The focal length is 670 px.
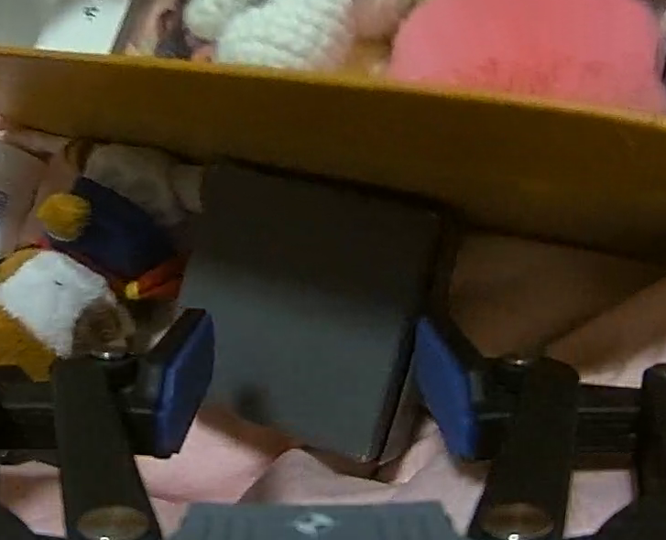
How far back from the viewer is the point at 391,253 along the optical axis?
0.183 metres

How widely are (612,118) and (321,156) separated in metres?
0.089

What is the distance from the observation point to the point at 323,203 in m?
0.192

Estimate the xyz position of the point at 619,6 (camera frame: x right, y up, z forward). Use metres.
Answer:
(0.067, 0.059, 0.141)

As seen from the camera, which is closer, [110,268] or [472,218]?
[472,218]

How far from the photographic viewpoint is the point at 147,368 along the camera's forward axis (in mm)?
100

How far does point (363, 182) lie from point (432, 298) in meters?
0.037

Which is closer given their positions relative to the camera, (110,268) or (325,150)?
(325,150)

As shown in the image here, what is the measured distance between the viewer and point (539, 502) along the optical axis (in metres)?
0.066

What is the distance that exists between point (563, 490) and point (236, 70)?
91mm

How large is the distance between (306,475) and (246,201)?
0.270ft

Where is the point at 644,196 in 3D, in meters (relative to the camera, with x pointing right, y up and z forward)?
(0.060, 0.013, 0.122)

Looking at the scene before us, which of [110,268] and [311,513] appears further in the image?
[110,268]

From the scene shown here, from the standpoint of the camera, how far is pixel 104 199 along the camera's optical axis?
0.217 meters

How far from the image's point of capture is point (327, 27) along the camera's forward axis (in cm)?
17.0

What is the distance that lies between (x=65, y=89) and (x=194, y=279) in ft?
0.223

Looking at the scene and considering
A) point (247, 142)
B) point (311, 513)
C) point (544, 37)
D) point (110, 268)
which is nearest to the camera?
point (311, 513)

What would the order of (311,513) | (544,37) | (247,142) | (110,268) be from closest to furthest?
(311,513) → (544,37) → (247,142) → (110,268)

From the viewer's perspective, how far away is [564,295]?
186 millimetres

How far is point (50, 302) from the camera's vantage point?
0.195 meters

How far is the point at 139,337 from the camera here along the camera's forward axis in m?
0.227

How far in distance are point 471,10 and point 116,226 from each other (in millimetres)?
129

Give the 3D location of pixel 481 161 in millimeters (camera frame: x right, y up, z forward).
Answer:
(30, 21, 134)
